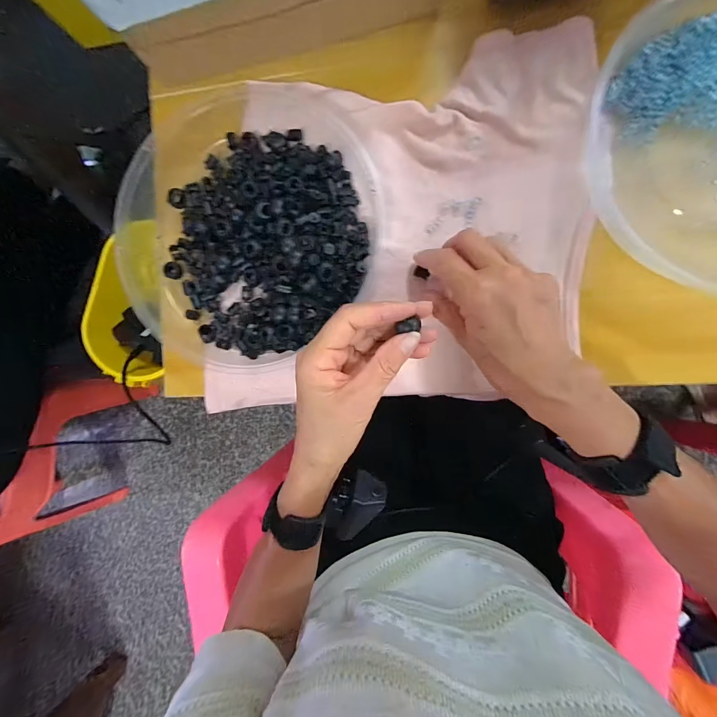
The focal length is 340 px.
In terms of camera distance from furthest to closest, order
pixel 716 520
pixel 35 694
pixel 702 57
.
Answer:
pixel 35 694 > pixel 702 57 > pixel 716 520

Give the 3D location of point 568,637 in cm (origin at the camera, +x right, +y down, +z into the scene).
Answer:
(13.6, 18.0, 22.1)

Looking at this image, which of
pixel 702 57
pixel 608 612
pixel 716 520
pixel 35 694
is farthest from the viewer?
pixel 35 694

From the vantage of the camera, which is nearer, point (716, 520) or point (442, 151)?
point (716, 520)

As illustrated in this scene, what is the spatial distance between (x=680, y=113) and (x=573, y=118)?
0.248 ft

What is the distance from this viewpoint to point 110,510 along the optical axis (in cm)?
91.7

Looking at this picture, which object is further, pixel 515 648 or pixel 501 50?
pixel 501 50

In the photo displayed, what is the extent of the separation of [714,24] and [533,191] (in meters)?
0.165

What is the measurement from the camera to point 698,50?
256 millimetres

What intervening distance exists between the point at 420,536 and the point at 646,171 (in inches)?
14.86

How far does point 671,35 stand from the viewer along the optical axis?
0.846ft

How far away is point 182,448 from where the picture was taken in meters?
0.903

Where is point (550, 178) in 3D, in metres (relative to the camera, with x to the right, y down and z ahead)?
(0.159, -0.149, 0.283)

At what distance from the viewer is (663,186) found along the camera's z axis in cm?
27.2

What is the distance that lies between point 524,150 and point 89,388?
2.813 ft

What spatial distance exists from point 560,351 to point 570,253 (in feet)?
0.358

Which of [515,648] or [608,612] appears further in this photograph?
[608,612]

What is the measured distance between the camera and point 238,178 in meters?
0.319

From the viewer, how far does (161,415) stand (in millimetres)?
918

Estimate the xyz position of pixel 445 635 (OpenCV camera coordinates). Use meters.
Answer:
(0.063, 0.199, 0.245)

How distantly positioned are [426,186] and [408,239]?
0.048 meters

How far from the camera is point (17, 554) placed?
92.0 centimetres

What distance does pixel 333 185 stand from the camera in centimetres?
30.4
